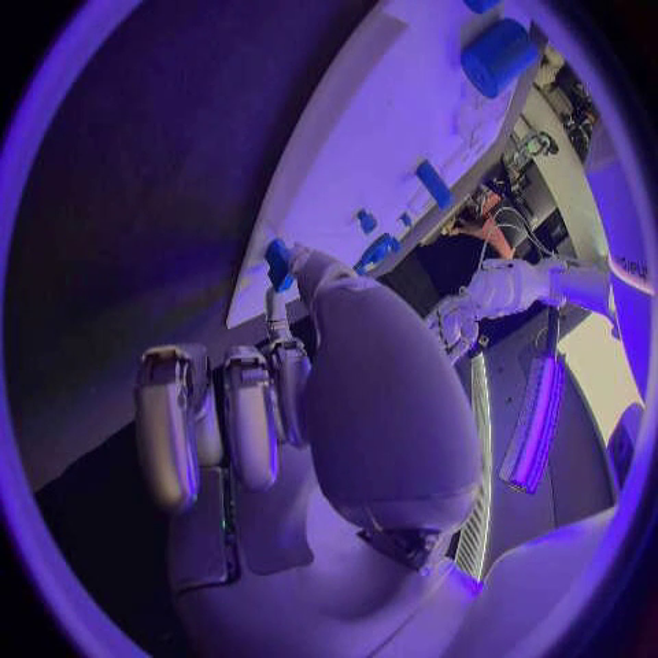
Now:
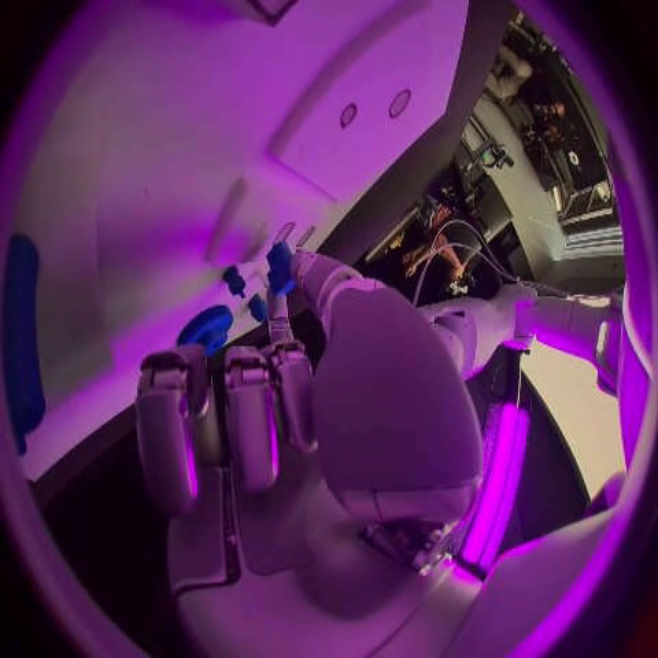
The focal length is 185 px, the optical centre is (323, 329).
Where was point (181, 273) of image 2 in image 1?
[401, 205]
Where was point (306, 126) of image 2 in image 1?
[455, 161]
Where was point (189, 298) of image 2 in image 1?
[391, 220]
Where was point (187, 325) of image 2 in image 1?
[376, 238]
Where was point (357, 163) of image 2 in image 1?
[458, 171]
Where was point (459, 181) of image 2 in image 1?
[506, 173]
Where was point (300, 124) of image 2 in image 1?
[454, 160]
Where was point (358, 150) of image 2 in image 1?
[461, 166]
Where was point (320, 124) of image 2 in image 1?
[458, 160]
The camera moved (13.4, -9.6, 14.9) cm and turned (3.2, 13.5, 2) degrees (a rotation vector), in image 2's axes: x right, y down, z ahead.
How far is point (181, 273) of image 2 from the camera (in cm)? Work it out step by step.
In image 1: (401, 205)
Lens distortion: too large to triangulate
Estimated depth ≈ 9.2 cm
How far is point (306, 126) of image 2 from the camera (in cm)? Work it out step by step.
In image 1: (455, 161)
Lens distortion: too large to triangulate
Estimated depth ≈ 7.0 cm
